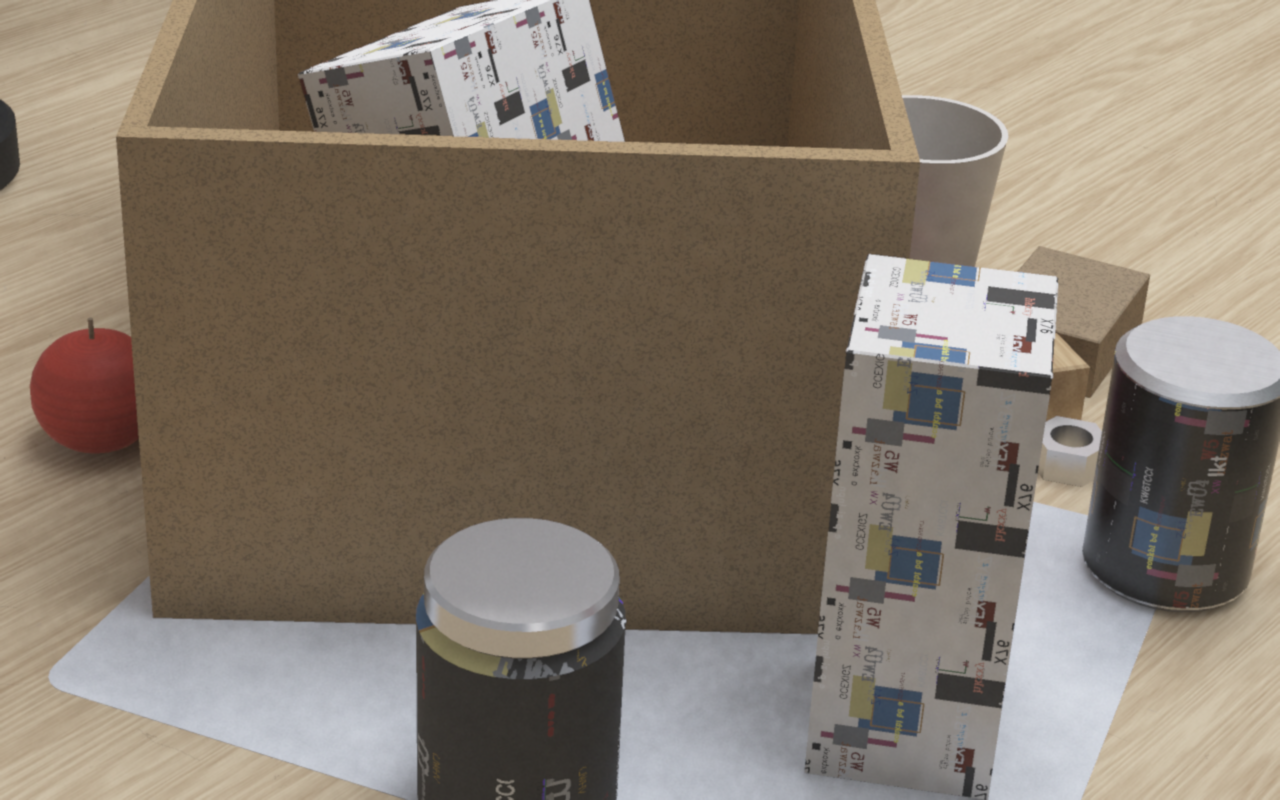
Question: What is the depth value of the spot at (17, 224)? Reply in plain English.
Answer: Around 129.6 cm.

Question: What's the range from the camera to the can seen at (1184, 463)? Reply in plain English.
Answer: The depth is 98.5 cm.

Question: Is the box seen at (929, 522) located more distant from the camera compared to the nut seen at (1069, 451)?
Answer: No.

Question: Please tell me the depth of the spot at (921, 383) as seen from the camera. Reply in plain English.
Answer: Somewhere near 82.7 cm.

Question: Estimate depth: the jar seen at (519, 665). Reply in plain English.
Answer: I'd estimate 82.5 cm.

